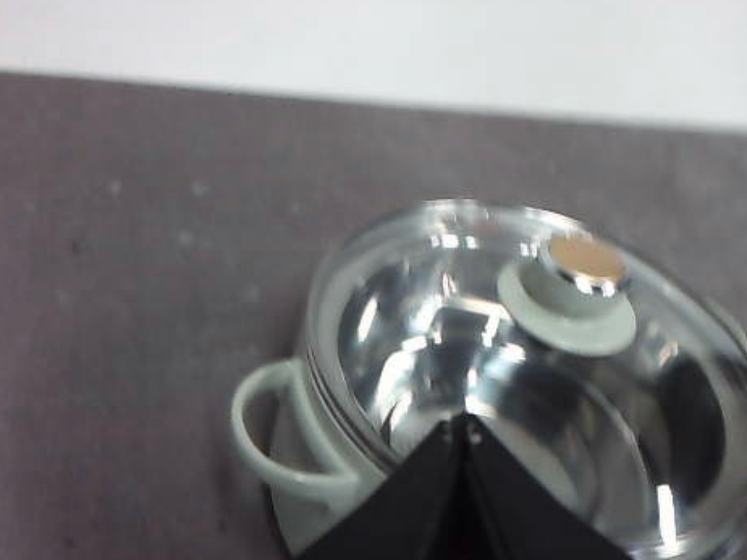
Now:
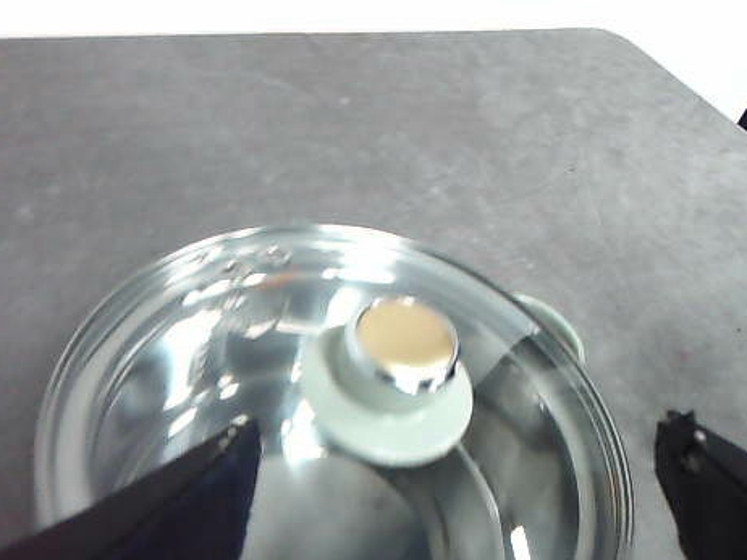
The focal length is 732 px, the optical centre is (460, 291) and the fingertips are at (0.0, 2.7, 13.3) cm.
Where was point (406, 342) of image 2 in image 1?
[586, 261]
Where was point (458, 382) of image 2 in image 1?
[623, 308]
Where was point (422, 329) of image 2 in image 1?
[599, 257]
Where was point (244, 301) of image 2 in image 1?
[458, 259]
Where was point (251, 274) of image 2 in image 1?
[467, 234]
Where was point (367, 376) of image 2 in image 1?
[554, 277]
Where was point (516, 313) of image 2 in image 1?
[679, 294]
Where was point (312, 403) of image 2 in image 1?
[508, 306]
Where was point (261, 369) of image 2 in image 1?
[463, 330]
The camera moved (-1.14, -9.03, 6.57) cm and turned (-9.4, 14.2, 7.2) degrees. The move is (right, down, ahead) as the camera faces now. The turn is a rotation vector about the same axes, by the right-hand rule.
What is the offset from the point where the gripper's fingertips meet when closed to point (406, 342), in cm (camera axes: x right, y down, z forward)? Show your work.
In image 1: (586, 261)
Lens distortion: small
Corrected for the turn = (586, 261) rotated by (9.4, -14.2, -7.2) degrees = (392, 135)
Parallax in y = 135 − 342 = -207 px
Pixels from centre = 135 − 291 = -156 px
Depth = (focal length × move down − pixels from centre × move ahead) / parallax = (732 × (-9.03) − (-156) × 6.57) / (-207) = (-6609.96 − (-1024.92)) / (-207) = -5585.04 / (-207) = 27.0 cm
Right of the camera = (x − centre x) × depth / focal length = (406 − 460) × 27.0 / 732 = -2.0 cm
Down from the camera = (y − centre y) × depth / focal length = (342 − 291) × 27.0 / 732 = 1.9 cm
Offset = (right, down, depth) − fingertips = (-2.0, 1.9, 27.0) − (0.0, 2.7, 13.3) = (-2.0, -0.8, 13.7) cm
Between the fingers? no
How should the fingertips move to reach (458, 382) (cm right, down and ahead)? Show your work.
In image 1: (623, 308)
Lens distortion: small
Corrected for the turn = (623, 308) rotated by (9.4, -14.2, -7.2) degrees = (433, 179)
Parallax in y = 179 − 382 = -203 px
Pixels from centre = 179 − 291 = -112 px
Depth = (focal length × move down − pixels from centre × move ahead) / parallax = (732 × (-9.03) − (-112) × 6.57) / (-203) = (-6609.96 − (-735.84)) / (-203) = -5874.12 / (-203) = 28.9 cm
Right of the camera = (x − centre x) × depth / focal length = (458 − 460) × 28.9 / 732 = -0.1 cm
Down from the camera = (y − centre y) × depth / focal length = (382 − 291) × 28.9 / 732 = 3.6 cm
Offset = (right, down, depth) − fingertips = (-0.1, 3.6, 28.9) − (0.0, 2.7, 13.3) = (-0.1, 0.9, 15.6) cm
Between the fingers? no
